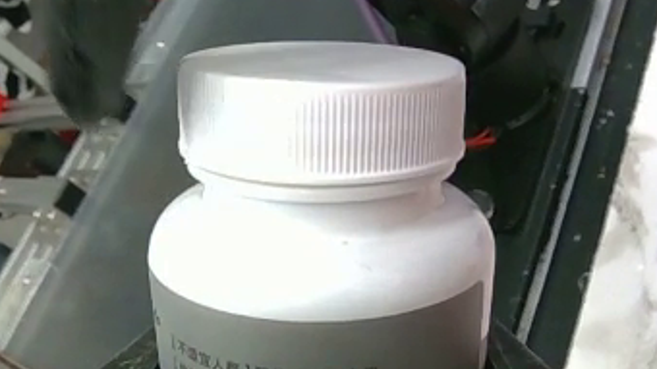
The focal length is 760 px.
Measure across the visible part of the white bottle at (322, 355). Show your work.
Actual size ≈ 4.5 cm
Endpoints: (159, 355), (484, 355)
Size in the image = 484 - 159 = 325 px
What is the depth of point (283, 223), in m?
0.093
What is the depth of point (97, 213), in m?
0.742
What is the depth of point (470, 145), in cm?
50.1
